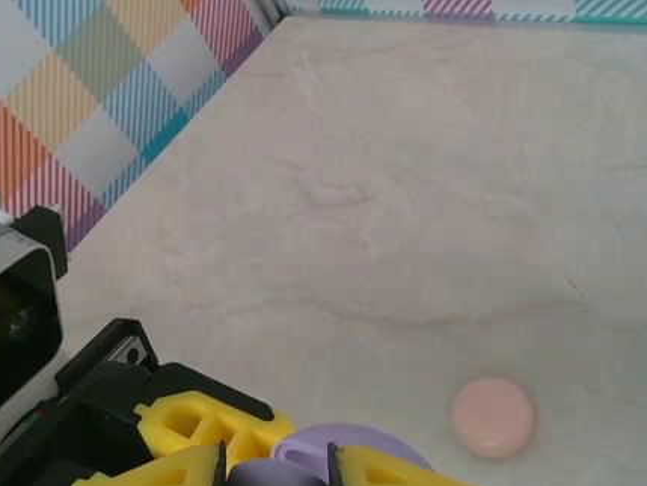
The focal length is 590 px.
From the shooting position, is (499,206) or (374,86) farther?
(374,86)

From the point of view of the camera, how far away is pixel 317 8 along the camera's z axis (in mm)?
824

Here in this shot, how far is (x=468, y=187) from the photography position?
510mm

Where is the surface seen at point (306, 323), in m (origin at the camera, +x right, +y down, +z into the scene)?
(-0.014, 0.066, 0.487)

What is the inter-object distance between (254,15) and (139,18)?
0.190 m

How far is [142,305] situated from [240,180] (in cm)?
17.0

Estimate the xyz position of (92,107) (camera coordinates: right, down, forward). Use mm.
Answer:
(-287, -168, 716)

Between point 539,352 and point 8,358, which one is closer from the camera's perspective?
point 8,358

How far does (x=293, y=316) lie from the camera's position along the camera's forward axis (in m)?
0.497

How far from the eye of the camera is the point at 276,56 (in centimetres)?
76.9

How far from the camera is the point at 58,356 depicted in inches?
7.07

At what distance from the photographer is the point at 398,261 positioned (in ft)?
1.610

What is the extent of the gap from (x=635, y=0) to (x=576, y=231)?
25.3 cm

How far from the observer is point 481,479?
36.6 cm

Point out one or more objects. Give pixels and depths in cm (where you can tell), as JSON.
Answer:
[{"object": "pink round disc", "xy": [492, 417], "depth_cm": 36.9}, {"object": "beige tabletop", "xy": [516, 162], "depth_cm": 50.9}, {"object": "case lid", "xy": [358, 433]}]

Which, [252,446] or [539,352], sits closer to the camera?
[252,446]

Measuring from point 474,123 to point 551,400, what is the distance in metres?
0.271

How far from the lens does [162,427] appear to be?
160mm
